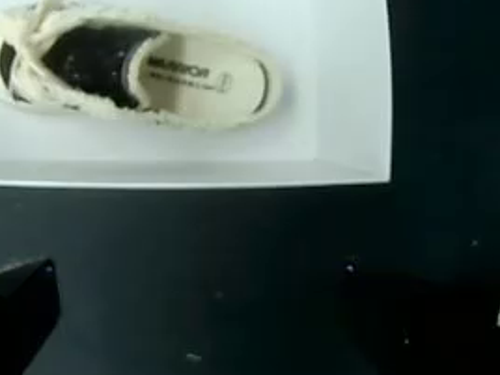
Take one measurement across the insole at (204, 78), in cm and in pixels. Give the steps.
Actual size ~ 6.2 cm
Endpoints: (195, 117), (213, 43)
Size in pixels = sqrt((213 - 195)**2 + (117 - 43)**2) = 76 px
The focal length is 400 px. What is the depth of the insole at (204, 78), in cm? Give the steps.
Distance = focal length * actual size / size in pixels = 400 * 6.2 / 76 = 32.6 cm
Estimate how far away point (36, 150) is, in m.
0.338
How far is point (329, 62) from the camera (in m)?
0.304
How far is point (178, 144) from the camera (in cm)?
34.0
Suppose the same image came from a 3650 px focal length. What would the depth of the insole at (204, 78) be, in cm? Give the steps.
Distance = focal length * actual size / size in pixels = 3650 * 6.2 / 76 = 297.8 cm
